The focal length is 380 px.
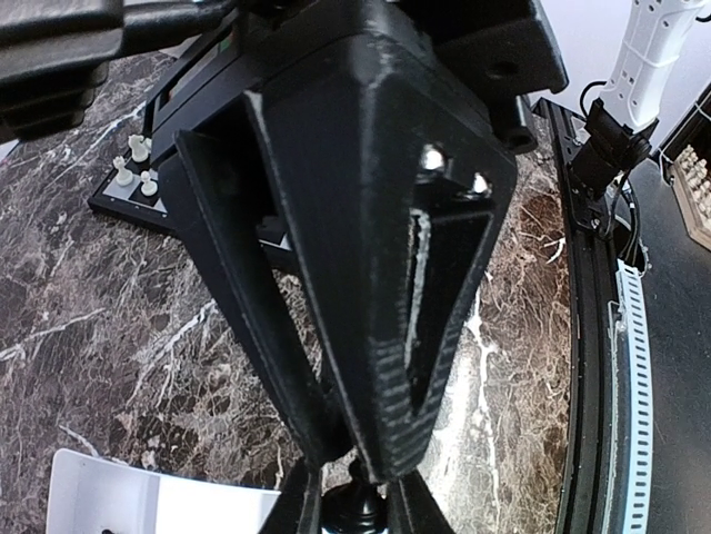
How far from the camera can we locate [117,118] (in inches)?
15.63

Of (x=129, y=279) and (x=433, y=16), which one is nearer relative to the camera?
(x=433, y=16)

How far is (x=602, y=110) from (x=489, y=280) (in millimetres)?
255

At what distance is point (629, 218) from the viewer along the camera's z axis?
1.442 feet

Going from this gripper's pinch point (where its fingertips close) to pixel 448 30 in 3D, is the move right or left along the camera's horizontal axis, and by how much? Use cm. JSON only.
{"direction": "right", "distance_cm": 1.8}

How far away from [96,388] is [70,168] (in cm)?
26.2

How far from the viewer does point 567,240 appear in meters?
0.404

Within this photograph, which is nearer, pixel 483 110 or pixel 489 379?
pixel 483 110

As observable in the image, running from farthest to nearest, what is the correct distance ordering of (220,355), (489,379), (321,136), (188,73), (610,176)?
(610,176), (489,379), (220,355), (188,73), (321,136)

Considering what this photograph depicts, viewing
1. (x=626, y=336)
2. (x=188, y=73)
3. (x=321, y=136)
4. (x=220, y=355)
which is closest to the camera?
(x=321, y=136)

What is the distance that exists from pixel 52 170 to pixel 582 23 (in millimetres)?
786

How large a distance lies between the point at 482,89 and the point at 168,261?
0.302 meters

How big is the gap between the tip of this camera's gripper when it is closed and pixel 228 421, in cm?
19.4

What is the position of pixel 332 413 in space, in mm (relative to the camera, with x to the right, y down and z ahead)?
(-3, 32, 81)

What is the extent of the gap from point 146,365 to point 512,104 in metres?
0.292

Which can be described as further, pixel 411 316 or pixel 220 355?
pixel 220 355

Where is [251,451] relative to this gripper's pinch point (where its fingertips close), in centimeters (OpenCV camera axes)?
(-7.0, 7.7, 15.5)

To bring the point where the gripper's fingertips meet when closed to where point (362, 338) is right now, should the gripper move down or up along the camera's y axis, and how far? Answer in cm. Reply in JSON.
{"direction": "up", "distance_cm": 4.3}

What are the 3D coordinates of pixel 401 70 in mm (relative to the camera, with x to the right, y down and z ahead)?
(8, -30, 52)

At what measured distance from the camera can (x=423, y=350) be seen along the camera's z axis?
3.25 inches

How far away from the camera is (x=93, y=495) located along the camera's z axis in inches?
7.93

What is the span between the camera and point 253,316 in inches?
2.81

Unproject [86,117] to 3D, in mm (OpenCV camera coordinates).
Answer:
(-342, -198, 393)

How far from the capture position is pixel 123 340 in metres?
0.270

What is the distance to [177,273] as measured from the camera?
1.010 feet

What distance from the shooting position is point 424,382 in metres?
0.080

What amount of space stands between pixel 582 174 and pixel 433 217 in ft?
1.552
